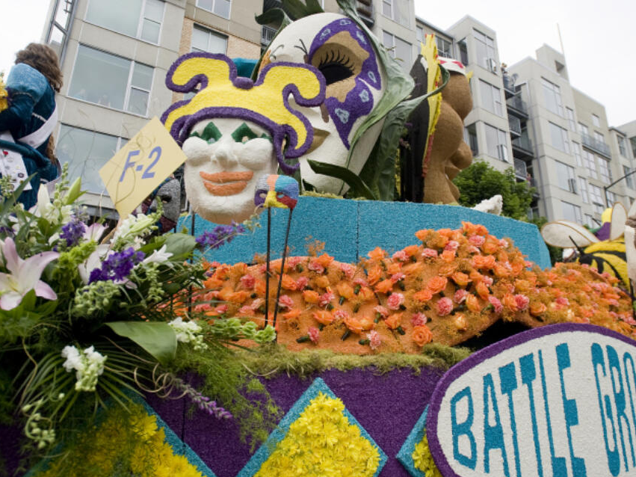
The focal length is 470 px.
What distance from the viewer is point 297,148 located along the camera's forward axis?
3603mm

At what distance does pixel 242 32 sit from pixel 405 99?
13.7 metres

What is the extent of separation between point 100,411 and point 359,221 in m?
2.48

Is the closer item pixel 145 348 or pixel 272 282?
pixel 145 348

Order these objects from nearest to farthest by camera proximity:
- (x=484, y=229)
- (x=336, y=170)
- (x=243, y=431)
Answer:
(x=243, y=431)
(x=484, y=229)
(x=336, y=170)

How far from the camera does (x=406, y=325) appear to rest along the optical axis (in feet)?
8.89

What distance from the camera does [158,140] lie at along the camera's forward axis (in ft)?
7.52

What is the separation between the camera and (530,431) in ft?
7.91

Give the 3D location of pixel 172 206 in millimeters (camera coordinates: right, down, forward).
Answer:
(-1729, -381, 5571)

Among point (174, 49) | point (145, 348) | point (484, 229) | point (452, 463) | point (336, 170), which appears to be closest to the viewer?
point (145, 348)

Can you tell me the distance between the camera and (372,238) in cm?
369

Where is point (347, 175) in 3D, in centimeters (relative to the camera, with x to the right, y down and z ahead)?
(26, -56, 412)

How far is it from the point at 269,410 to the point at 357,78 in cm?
391

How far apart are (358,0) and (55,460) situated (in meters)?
25.4

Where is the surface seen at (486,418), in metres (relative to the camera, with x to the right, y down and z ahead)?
(0.83, 0.88, 2.29)

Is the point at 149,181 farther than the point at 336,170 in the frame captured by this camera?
No

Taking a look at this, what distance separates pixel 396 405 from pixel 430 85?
4.10 metres

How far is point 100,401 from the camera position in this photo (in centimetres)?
146

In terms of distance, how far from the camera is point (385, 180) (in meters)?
5.07

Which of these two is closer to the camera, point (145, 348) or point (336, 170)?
point (145, 348)

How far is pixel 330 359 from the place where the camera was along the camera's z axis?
220cm

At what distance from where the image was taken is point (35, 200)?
3821 millimetres

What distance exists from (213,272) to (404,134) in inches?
130
